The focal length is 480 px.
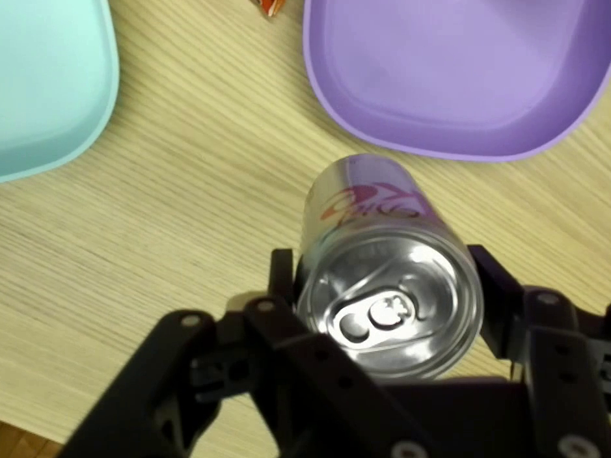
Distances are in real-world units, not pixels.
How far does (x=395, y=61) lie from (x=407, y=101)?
2.6 centimetres

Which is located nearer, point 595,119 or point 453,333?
point 453,333

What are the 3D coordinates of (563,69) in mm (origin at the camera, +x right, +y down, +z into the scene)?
(162, -101, 305)

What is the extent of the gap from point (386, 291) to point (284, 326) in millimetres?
37

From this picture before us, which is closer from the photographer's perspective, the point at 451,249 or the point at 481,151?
the point at 451,249

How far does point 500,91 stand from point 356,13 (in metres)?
0.104

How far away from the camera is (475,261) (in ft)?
0.495

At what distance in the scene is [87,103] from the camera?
0.283 meters

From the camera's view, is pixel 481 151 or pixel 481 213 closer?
pixel 481 151

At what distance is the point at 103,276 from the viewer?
326mm

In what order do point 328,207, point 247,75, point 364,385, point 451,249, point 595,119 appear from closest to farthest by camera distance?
1. point 364,385
2. point 451,249
3. point 328,207
4. point 247,75
5. point 595,119

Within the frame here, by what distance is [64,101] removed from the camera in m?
0.281

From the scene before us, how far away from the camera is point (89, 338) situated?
342 millimetres

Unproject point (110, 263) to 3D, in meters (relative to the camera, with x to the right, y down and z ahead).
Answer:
(-0.134, 0.024, 0.324)

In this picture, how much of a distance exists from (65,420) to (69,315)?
0.307 feet

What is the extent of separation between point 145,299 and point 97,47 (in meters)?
0.168

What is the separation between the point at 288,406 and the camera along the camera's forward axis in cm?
10.3

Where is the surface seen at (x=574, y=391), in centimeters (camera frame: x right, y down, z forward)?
(4.7, 2.8, 8.5)

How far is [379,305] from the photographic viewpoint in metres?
0.138

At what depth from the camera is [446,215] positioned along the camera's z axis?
1.100ft

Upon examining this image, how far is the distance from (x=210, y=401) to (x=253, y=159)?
0.694 feet

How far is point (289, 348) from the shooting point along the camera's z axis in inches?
3.88

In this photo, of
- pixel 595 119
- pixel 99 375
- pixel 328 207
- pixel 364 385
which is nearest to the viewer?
pixel 364 385
